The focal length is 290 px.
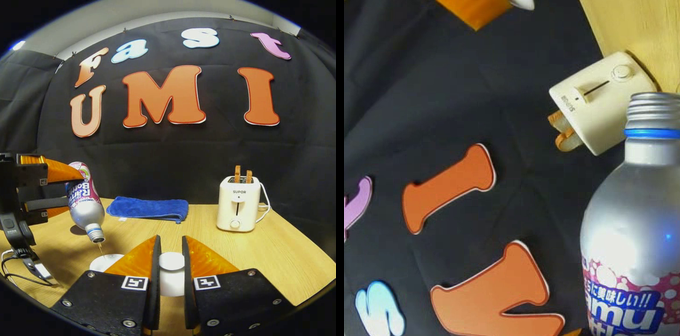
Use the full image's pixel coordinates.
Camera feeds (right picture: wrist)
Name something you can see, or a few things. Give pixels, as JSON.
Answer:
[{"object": "silver water bottle", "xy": [653, 240]}]

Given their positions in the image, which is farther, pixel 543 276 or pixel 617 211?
pixel 543 276

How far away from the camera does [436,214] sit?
2.135 ft

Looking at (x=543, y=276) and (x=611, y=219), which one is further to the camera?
(x=543, y=276)

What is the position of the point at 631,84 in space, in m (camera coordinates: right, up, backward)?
(0.171, 0.154, -0.404)

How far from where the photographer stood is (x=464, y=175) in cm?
63.8

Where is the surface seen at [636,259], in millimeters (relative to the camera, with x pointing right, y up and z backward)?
(38, -32, -78)

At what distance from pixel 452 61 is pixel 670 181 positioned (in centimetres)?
65.2

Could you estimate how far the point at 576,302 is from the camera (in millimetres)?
469

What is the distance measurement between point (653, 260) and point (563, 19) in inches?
25.10

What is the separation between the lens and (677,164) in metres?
0.085

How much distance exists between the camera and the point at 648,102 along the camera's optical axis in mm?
89

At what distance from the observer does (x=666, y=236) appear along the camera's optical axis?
7.4 centimetres

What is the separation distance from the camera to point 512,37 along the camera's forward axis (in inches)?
23.14

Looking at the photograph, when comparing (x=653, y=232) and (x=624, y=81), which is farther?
(x=624, y=81)

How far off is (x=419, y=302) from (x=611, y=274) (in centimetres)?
74.3

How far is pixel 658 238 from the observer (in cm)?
7.5

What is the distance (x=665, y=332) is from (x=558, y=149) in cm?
49.4
